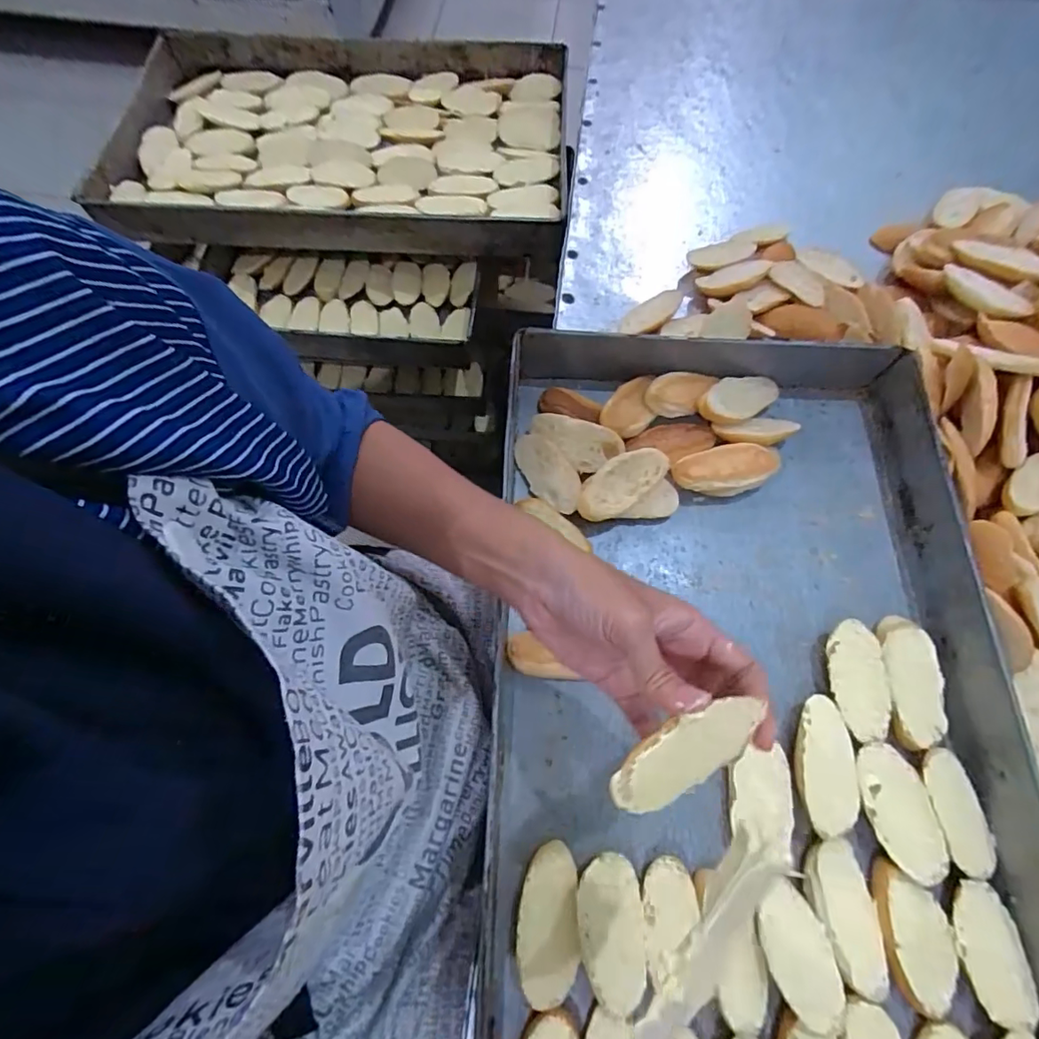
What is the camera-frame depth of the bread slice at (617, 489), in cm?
45.7
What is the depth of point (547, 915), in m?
0.349
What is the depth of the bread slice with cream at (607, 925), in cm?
35.8
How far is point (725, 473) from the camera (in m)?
0.469
